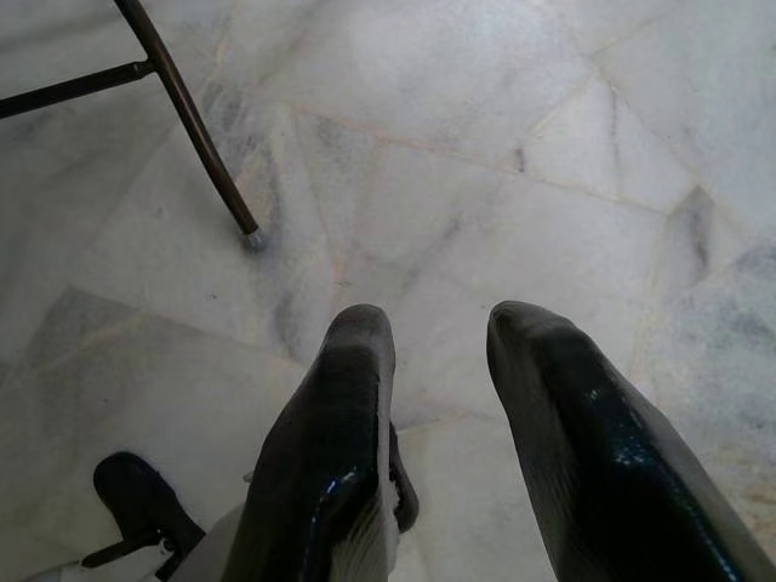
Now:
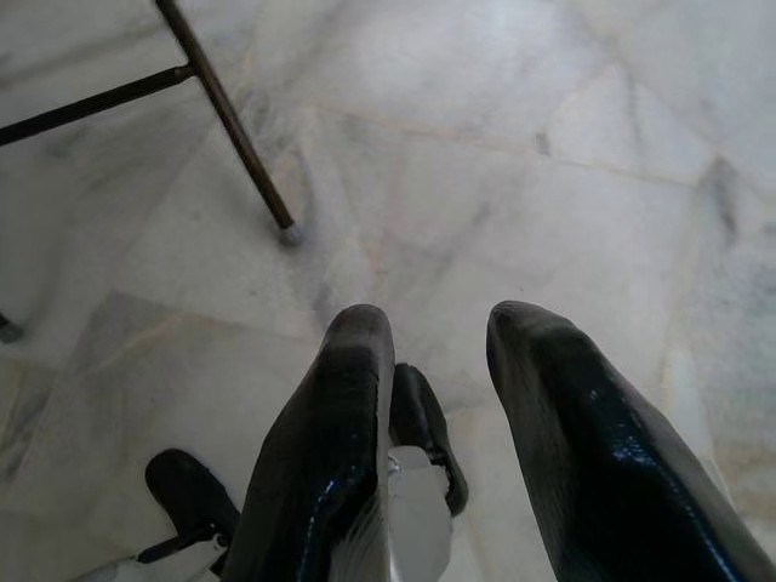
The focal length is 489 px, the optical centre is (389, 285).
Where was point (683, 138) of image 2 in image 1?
[662, 164]
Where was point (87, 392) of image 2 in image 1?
[39, 389]
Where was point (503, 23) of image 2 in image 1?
[488, 31]
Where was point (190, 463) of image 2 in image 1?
[142, 467]
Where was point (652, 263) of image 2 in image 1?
[621, 290]
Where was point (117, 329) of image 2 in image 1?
[72, 326]
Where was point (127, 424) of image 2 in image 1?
[79, 424]
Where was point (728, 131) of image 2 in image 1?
[707, 159]
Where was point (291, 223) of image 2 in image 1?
[255, 228]
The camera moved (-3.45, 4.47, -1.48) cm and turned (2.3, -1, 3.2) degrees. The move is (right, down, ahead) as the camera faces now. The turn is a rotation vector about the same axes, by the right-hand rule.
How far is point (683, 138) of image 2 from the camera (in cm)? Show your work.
Match in image 1: (662, 164)
Lens distortion: small
Without the rotation = (662, 164) rotated by (-2.3, 1, -3.2) degrees = (664, 168)
Parallax in y = 168 − 138 = 30 px
Pixels from centre = 168 − 285 = -117 px
Depth = (focal length × move down − pixels from centre × move ahead) ÷ parallax = (489 × 4.47 − (-117) × (-1.48)) ÷ 30 = (2185.83 − 173.16) ÷ 30 = 2012.67 ÷ 30 = 67.1 cm
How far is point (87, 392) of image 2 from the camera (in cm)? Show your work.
Match in image 1: (39, 389)
Lens distortion: small
Without the rotation = (39, 389) rotated by (-2.3, 1, -3.2) degrees = (55, 427)
Parallax in y = 427 − 392 = 35 px
Pixels from centre = 427 − 285 = 142 px
Depth = (focal length × move down − pixels from centre × move ahead) ÷ parallax = (489 × 4.47 − 142 × (-1.48)) ÷ 35 = (2185.83 − (-210.16)) ÷ 35 = 2395.99 ÷ 35 = 68.5 cm
